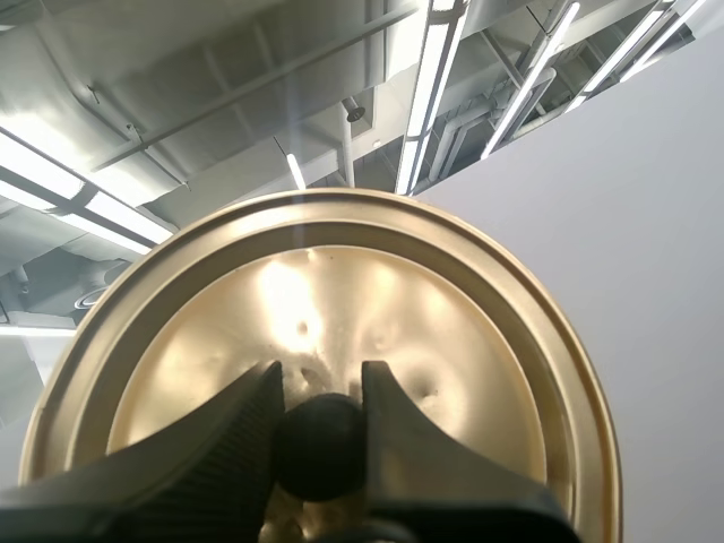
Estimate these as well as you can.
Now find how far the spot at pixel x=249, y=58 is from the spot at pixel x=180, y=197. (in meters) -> ~1.263 meters
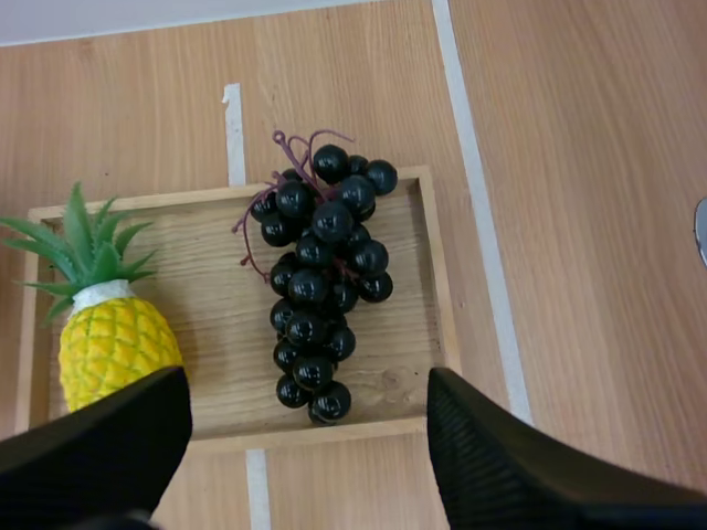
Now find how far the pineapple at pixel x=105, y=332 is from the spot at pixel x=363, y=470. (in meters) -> ~0.166 meters
